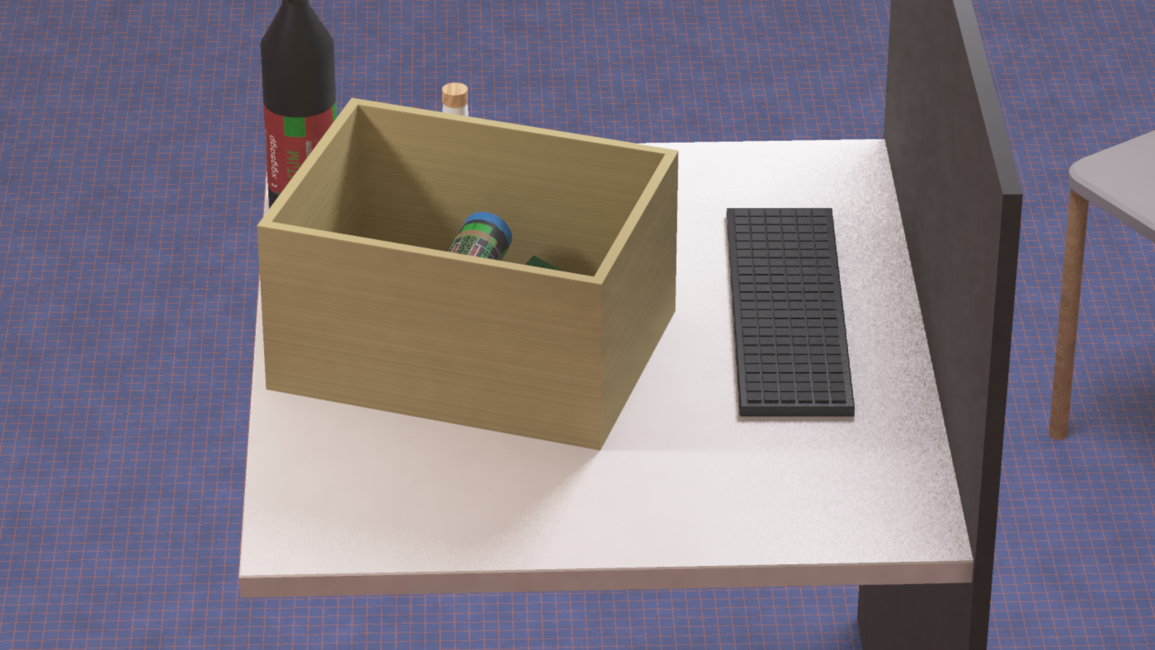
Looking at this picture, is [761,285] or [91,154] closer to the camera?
[761,285]

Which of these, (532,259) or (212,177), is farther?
(212,177)

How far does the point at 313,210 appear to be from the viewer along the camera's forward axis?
4.205 m

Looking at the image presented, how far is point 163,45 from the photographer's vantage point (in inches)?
254.80

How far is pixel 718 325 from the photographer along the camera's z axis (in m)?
4.300

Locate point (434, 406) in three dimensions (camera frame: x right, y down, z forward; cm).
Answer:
(-16.1, 9.1, 412.4)

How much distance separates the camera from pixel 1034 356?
564.8cm

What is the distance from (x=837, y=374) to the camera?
13.723 ft

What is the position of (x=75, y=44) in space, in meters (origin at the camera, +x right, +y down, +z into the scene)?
(-0.887, -0.496, 6.477)

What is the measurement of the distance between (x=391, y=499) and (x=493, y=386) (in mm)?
181

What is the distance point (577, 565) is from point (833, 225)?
74.0 centimetres

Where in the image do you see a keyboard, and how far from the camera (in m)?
(788, 313), 4.295 m

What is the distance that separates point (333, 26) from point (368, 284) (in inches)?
99.42

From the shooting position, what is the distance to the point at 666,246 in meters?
4.225

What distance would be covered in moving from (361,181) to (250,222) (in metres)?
1.649

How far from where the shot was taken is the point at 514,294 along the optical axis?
13.149 ft

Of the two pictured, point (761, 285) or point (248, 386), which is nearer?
point (761, 285)

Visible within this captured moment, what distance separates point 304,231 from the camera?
13.306ft
